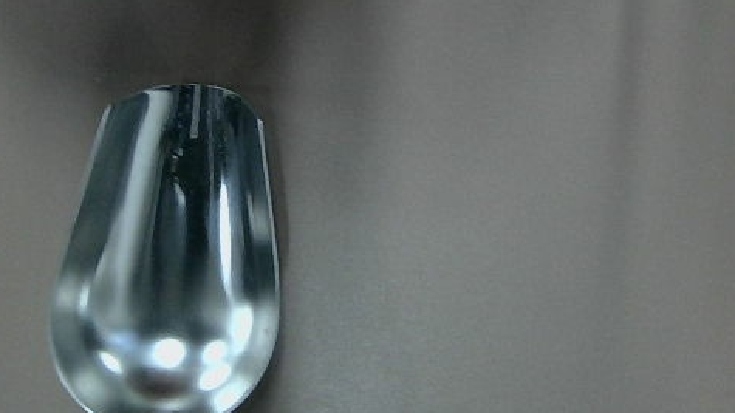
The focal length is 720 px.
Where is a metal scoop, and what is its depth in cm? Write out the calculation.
Location: (164, 308)
Opposite edges: (58, 281), (277, 281)
Apparent size = 277 - 58 = 219 px
Actual size ~ 9.6 cm
Distance = focal length * actual size / apparent size = 720 * 9.6 / 219 = 31.6 cm
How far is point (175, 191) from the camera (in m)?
0.323
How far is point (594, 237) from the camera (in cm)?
34.3
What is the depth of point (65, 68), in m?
0.341
